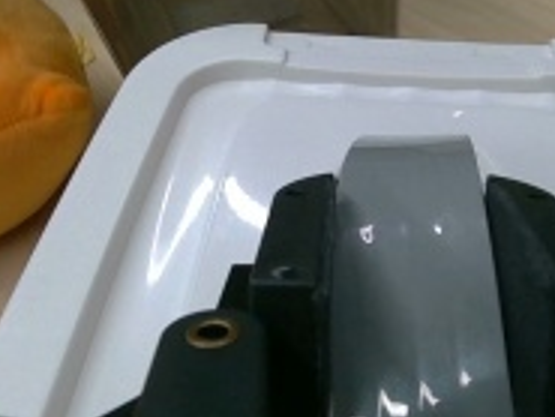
Query: Does the grey strip at 409,283 or the white lid at 205,121 sit farther from the camera?
Result: The white lid is farther.
Query: In this picture, how far from the camera is point 229,250 (cm)? No need to be exact.
Result: Roughly 15cm from the viewpoint.
Query: Find the depth of point 433,271. Measure in cm. No need to be exact.
Result: Maybe 8cm.
